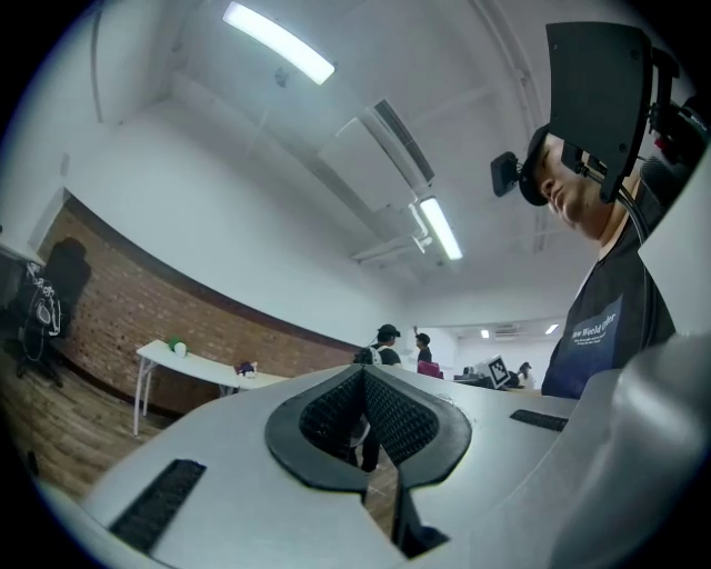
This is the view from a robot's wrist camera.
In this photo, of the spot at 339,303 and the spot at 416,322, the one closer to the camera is the spot at 339,303.
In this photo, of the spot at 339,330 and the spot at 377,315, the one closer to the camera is the spot at 339,330.
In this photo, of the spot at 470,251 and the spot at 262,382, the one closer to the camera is the spot at 262,382.
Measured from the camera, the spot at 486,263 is 3.03 m away.
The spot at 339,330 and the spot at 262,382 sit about 1.33 m from each other.
